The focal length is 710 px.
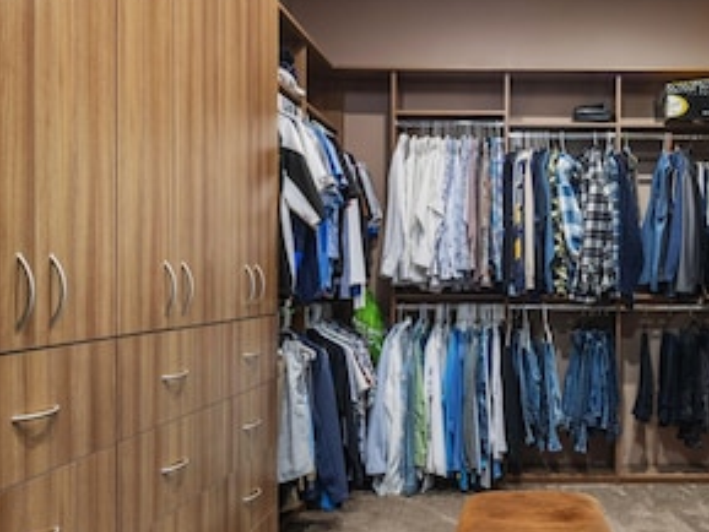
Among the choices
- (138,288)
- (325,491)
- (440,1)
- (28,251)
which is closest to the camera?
(28,251)

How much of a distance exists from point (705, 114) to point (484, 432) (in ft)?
7.18

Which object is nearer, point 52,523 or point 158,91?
point 52,523

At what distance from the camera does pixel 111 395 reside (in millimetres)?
1770

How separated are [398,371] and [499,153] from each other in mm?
1340

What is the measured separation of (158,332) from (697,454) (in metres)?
3.28

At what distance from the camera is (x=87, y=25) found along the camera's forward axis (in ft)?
5.58

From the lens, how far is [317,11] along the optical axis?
176 inches

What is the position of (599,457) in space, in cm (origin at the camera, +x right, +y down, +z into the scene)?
(147, 115, 399)

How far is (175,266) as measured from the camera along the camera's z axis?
2.07 metres

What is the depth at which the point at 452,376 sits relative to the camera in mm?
3831

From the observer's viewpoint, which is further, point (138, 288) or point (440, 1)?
point (440, 1)

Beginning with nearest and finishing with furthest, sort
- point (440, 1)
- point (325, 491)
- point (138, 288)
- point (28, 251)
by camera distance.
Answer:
point (28, 251) → point (138, 288) → point (325, 491) → point (440, 1)

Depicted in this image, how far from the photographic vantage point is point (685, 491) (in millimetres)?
3585

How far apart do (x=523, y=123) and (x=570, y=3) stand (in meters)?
0.80

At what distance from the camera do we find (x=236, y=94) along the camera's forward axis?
8.23 ft

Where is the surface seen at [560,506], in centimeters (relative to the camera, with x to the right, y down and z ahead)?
(62, 72, 201)

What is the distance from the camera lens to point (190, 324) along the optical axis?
2152mm

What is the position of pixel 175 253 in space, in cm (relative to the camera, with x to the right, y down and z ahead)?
(-45, -3, 207)

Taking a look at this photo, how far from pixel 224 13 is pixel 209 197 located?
2.00ft

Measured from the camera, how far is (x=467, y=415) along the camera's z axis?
3.81 m

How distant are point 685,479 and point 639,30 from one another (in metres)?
2.67

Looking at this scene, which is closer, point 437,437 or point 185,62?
point 185,62
